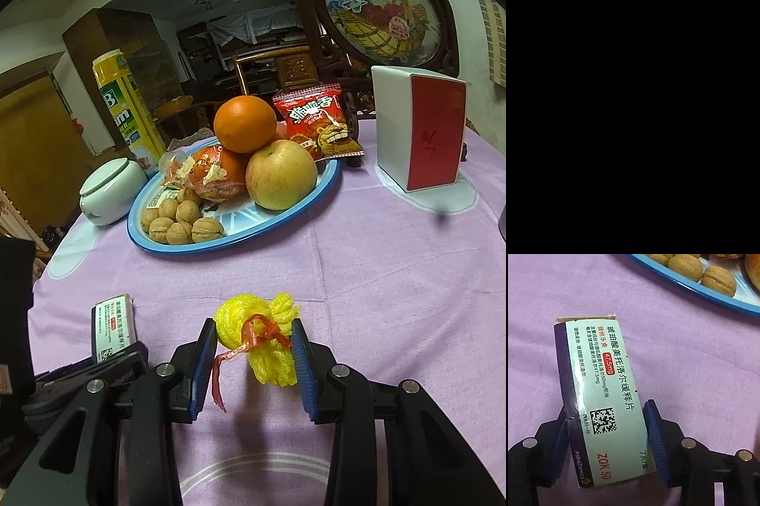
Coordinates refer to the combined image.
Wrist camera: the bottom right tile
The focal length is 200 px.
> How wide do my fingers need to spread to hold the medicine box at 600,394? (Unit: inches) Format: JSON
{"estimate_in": 1.6}
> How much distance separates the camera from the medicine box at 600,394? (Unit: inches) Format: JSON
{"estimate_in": 4.1}
